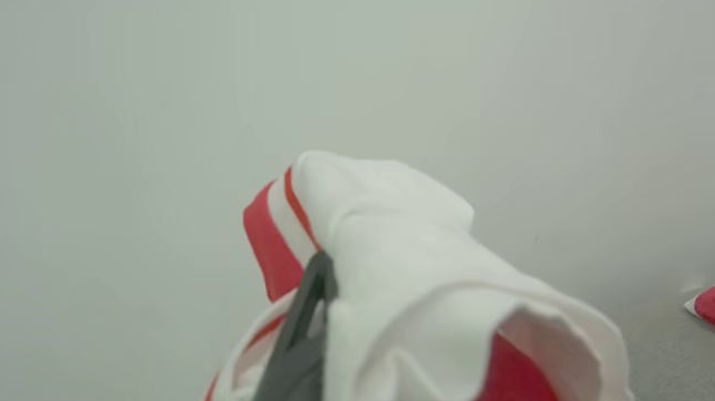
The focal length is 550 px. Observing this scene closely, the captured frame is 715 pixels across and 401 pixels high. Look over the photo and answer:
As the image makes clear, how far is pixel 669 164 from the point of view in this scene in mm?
976

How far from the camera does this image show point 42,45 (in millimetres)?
526

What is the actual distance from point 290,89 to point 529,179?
40.8 cm

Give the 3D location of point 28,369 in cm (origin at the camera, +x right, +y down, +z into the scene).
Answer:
(-37.8, 19.4, 59.5)

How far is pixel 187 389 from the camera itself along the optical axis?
68.7cm

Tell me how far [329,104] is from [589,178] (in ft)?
1.568

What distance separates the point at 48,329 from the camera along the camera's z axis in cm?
59.4

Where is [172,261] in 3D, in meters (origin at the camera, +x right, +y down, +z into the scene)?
(-0.221, 0.073, 0.636)

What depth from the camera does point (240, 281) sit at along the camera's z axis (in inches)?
26.82

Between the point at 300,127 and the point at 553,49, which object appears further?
the point at 553,49

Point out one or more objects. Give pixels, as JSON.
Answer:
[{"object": "white panel", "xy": [426, 311]}]

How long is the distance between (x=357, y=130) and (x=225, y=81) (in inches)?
6.96

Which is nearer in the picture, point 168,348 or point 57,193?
point 57,193

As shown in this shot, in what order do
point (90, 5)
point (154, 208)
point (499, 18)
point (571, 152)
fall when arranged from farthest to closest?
point (571, 152)
point (499, 18)
point (154, 208)
point (90, 5)

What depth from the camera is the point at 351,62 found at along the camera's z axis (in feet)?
2.205

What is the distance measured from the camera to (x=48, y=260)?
0.576 meters

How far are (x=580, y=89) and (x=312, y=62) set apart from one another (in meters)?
0.433

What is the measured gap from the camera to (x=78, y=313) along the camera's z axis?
0.604 metres
